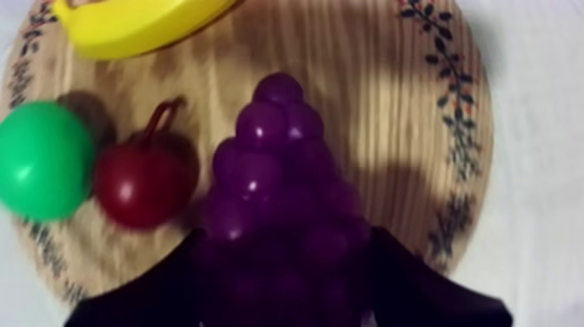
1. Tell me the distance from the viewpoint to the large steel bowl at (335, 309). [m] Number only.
no large steel bowl visible
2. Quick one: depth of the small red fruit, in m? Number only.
0.129
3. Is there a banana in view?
yes
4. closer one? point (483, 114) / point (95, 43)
point (95, 43)
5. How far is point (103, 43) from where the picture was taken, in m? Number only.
0.134
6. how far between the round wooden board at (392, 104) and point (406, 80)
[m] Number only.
0.014
